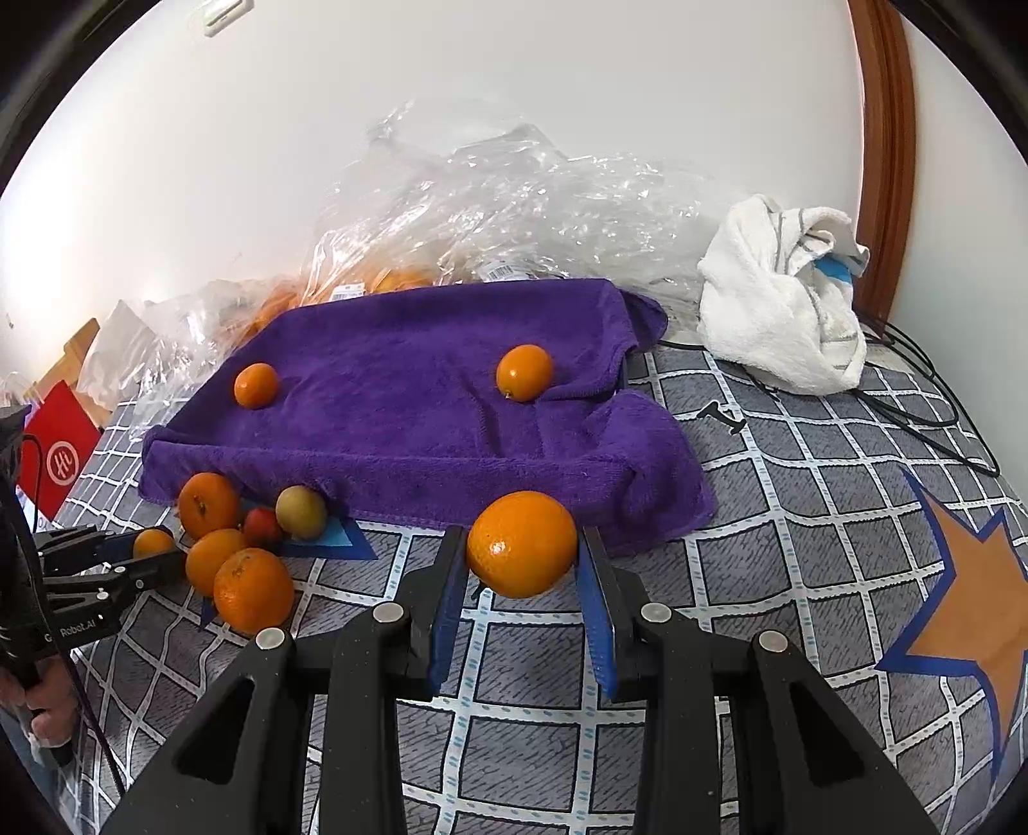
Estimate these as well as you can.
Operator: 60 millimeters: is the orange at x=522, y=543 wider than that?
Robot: Nope
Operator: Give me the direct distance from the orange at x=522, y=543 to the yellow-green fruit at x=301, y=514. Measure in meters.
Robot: Roughly 0.125 meters in a straight line.
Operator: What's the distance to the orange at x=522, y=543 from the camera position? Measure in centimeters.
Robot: Maybe 10.7 centimeters.
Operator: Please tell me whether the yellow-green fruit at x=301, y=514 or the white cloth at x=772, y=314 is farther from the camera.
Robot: Farther: the white cloth
